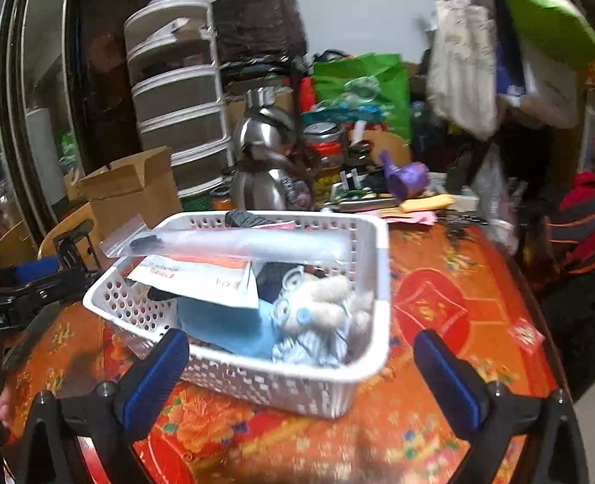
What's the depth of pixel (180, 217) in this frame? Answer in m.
0.368 m

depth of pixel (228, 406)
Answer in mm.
240 mm

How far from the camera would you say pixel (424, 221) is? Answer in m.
0.479 m

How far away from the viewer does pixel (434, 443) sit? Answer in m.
0.174 m

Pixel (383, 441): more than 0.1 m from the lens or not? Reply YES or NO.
YES

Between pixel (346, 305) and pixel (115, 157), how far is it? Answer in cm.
124.4 cm

